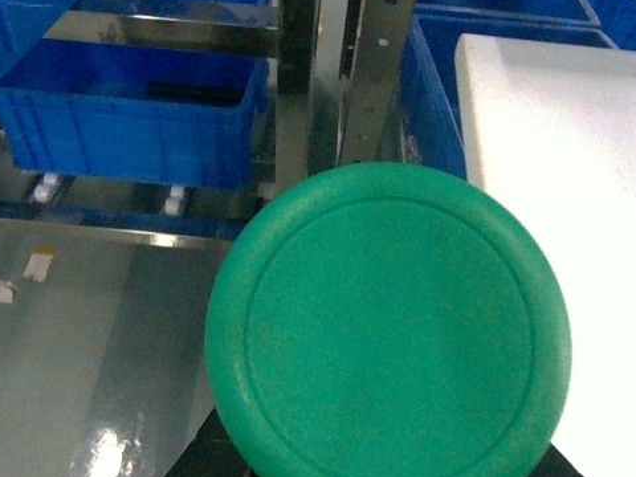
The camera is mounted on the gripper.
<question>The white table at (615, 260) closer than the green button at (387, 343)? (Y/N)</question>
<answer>N</answer>
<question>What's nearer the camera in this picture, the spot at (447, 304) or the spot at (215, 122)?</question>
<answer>Between the spot at (447, 304) and the spot at (215, 122), the lens is nearest to the spot at (447, 304).</answer>
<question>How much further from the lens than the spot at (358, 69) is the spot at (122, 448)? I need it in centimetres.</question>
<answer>The distance from the camera to the spot at (122, 448) exceeds that to the spot at (358, 69) by 32.3 centimeters.</answer>
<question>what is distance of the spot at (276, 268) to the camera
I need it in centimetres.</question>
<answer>In this image, the depth of the spot at (276, 268) is roughly 6.6 centimeters.</answer>
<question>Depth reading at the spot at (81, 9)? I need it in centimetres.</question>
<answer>The distance between the camera and the spot at (81, 9) comes out to 50.1 centimeters.</answer>
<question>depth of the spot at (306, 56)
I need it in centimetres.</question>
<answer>The distance from the camera to the spot at (306, 56) is 54.0 centimeters.</answer>
